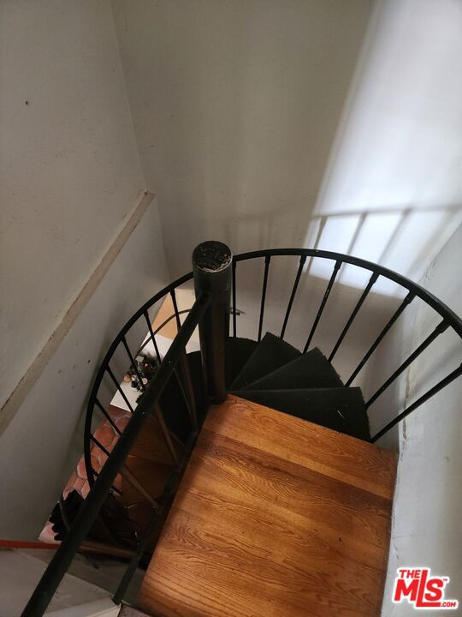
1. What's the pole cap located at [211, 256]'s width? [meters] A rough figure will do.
around 0.10 meters
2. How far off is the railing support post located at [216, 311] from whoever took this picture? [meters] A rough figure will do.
around 1.09 meters
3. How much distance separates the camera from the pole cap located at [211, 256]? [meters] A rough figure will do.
around 1.02 meters
